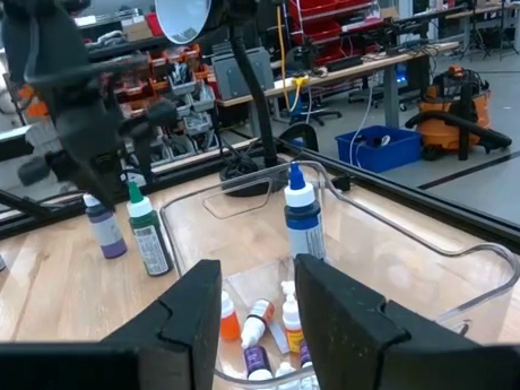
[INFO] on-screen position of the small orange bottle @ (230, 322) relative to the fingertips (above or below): below
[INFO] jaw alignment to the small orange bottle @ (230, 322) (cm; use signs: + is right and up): -0.5, -14.7
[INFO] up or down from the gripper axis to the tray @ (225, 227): down
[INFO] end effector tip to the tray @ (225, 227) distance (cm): 40.6
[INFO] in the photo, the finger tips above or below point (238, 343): above
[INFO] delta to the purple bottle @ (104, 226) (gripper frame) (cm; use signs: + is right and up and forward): -17.6, -15.2, 36.9
